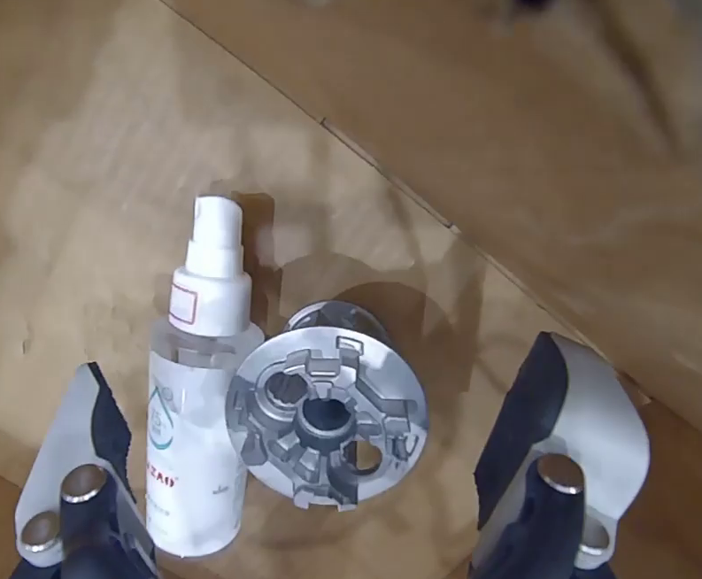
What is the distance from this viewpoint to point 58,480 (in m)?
0.081

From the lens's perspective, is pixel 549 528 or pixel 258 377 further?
pixel 258 377

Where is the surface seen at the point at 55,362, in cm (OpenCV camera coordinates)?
(-12.9, 3.2, 17.7)

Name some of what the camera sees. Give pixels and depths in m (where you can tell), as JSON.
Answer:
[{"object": "box floor", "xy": [70, 143], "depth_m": 0.154}, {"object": "clear spray bottle", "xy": [198, 402]}]

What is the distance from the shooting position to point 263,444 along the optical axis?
0.115 m

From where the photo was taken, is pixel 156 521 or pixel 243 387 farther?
pixel 156 521

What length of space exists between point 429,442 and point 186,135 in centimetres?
15.9

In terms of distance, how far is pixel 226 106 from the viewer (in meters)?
0.150

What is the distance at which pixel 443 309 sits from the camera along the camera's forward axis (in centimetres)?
17.1

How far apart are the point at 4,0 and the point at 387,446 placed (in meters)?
0.196

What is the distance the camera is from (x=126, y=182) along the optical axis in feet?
0.517

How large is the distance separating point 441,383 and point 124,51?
0.564 ft

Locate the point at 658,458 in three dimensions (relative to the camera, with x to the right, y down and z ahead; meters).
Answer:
(0.116, 0.064, 0.159)

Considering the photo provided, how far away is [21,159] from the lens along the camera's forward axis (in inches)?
6.10

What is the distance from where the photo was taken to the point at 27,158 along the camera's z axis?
0.508 ft

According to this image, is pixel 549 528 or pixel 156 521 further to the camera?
pixel 156 521

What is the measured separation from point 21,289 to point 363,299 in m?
0.140

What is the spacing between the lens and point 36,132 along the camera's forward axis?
15.2 centimetres
